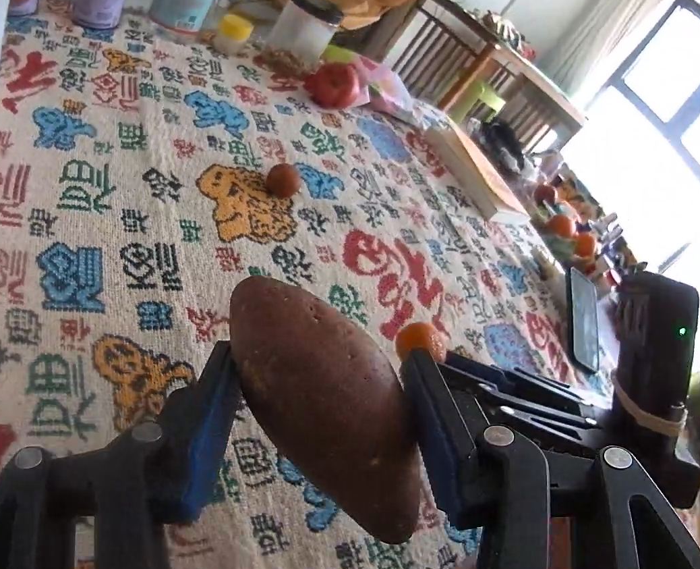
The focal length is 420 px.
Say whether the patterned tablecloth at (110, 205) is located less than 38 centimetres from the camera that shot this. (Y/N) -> Y
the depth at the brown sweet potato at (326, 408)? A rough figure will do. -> 10 centimetres
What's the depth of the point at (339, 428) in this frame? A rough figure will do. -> 9 centimetres
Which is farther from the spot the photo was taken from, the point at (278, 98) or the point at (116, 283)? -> the point at (278, 98)
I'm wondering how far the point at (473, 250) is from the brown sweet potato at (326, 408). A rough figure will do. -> 46 centimetres
